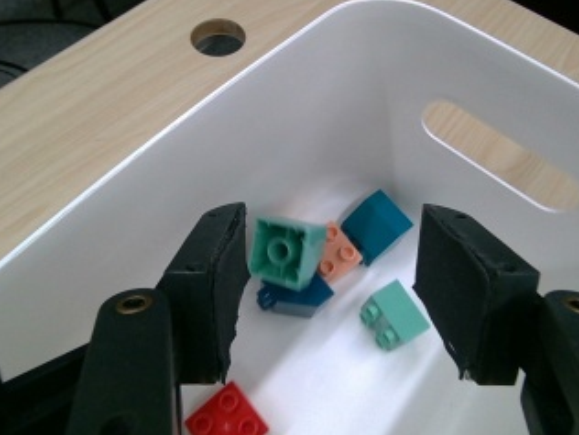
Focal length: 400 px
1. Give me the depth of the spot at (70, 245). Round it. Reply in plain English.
Looking through the camera, the spot at (70, 245) is about 13 cm away.
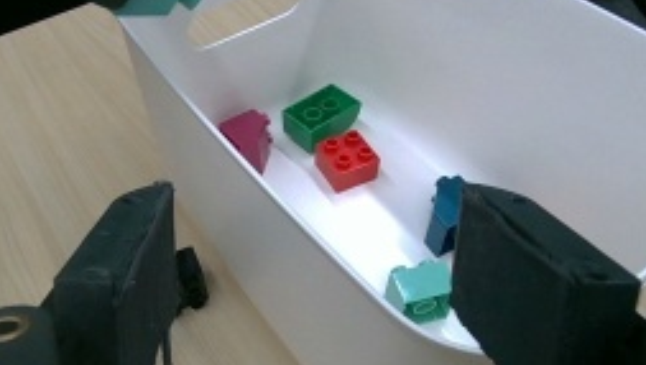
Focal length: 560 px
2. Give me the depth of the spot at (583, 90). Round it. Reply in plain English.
Looking through the camera, the spot at (583, 90) is about 29 cm away.
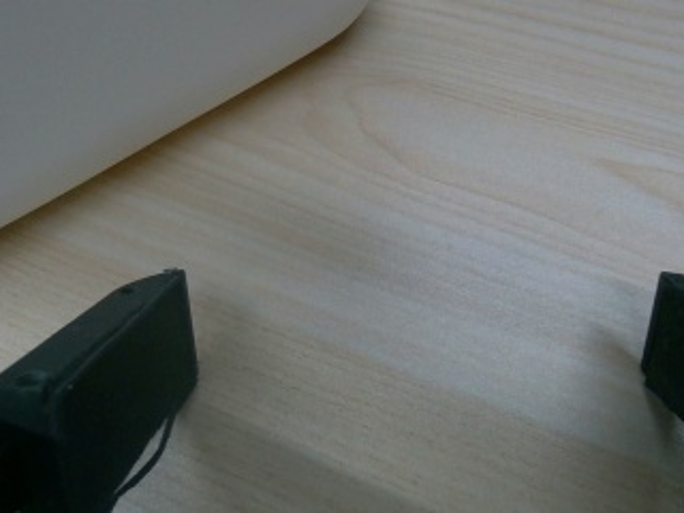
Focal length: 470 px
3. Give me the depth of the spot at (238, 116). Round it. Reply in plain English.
Looking through the camera, the spot at (238, 116) is about 13 cm away.
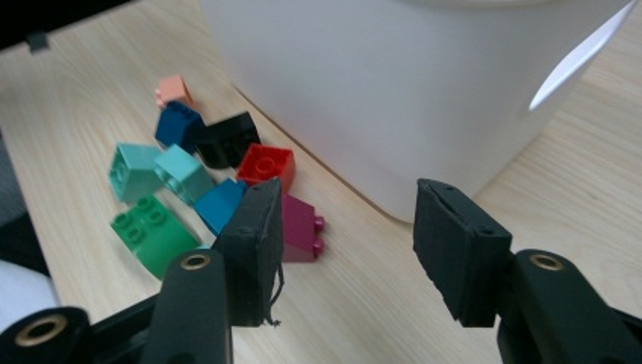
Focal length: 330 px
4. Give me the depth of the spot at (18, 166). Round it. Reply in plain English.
Looking through the camera, the spot at (18, 166) is about 27 cm away.
